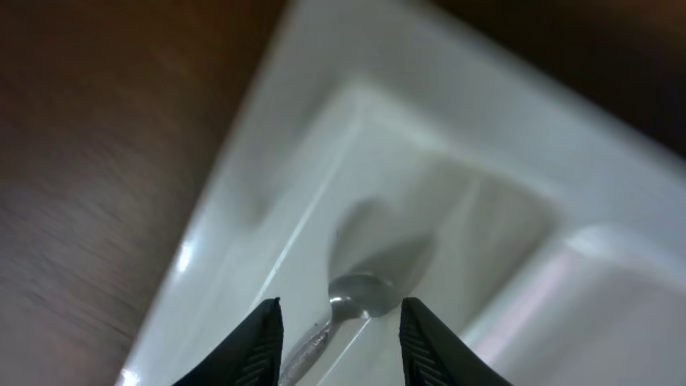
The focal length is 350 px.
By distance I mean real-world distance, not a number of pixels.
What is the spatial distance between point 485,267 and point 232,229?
0.121 metres

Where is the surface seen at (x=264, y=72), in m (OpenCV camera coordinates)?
(-0.035, -0.052, 0.150)

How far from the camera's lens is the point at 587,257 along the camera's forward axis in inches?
5.83

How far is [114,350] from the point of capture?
0.206m

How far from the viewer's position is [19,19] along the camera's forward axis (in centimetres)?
16.0

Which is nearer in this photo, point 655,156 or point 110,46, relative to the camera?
point 655,156

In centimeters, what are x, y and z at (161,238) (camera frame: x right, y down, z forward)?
(-9.5, 2.3, 18.0)

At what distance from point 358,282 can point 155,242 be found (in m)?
0.108

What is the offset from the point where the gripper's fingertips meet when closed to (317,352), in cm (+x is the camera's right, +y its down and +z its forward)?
(-1.3, 4.9, 8.7)

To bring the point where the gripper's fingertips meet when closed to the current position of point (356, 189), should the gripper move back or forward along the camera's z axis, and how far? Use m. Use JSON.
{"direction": "forward", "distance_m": 0.061}

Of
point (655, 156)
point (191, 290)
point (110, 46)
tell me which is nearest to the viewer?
point (655, 156)

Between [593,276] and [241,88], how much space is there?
174 mm

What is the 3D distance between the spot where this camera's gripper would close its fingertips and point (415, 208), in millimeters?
73

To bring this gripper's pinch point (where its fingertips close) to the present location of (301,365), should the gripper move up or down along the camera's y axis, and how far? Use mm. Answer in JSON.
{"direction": "down", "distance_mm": 58}

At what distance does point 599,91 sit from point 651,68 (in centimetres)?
1.8

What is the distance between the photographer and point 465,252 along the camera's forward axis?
15.6 cm

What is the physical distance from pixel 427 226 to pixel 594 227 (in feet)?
0.226

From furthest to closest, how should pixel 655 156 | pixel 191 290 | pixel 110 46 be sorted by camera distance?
pixel 191 290 → pixel 110 46 → pixel 655 156

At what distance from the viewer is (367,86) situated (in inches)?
5.69

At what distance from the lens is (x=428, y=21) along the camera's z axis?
0.443 feet

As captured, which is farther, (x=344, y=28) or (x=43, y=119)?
(x=43, y=119)

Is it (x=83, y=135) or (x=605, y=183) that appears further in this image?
(x=83, y=135)

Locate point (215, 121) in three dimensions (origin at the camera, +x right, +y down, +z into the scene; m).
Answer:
(-0.059, -0.033, 0.159)

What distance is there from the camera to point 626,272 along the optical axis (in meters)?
0.147

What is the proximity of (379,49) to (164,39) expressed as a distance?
9.5 centimetres

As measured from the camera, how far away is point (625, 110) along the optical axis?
13.2 centimetres

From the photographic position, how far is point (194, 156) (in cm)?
16.5
